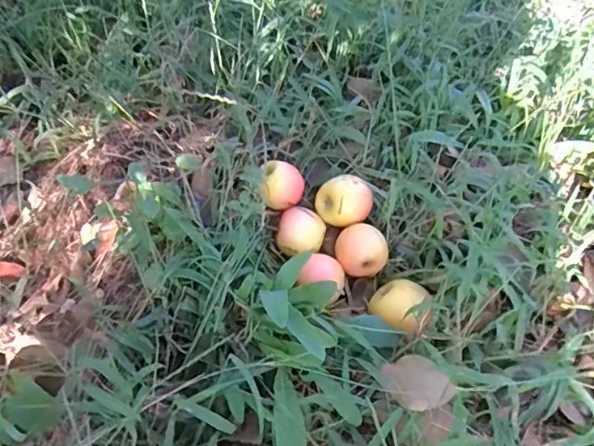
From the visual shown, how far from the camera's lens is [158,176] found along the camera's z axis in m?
0.555

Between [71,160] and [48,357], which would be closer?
[48,357]

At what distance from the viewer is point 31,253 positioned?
1.809 ft

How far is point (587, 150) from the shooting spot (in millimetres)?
624

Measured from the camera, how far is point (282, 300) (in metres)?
0.435

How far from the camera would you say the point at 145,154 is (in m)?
0.533

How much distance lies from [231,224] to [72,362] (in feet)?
0.675

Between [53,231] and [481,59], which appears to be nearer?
[53,231]

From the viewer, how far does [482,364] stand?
0.456m

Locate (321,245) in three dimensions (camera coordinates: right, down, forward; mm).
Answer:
(27, 25, 557)

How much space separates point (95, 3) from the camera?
0.688 m

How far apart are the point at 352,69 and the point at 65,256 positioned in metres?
0.432

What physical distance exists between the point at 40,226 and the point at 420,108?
0.464 m

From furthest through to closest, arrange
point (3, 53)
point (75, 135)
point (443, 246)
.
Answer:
point (3, 53), point (75, 135), point (443, 246)

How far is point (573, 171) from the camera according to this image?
2.068 feet

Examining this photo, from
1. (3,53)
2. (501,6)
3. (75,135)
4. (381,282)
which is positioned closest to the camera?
(381,282)

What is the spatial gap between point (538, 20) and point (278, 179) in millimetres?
528

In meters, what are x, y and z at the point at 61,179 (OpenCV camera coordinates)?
(-0.275, -0.051, 0.583)

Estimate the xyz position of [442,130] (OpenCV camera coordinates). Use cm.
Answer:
(18.0, -11.4, 62.7)

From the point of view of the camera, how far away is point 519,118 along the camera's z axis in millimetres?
654

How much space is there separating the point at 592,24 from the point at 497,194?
41.8 cm

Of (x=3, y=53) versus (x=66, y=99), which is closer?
(x=66, y=99)

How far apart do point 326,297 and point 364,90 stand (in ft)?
1.098
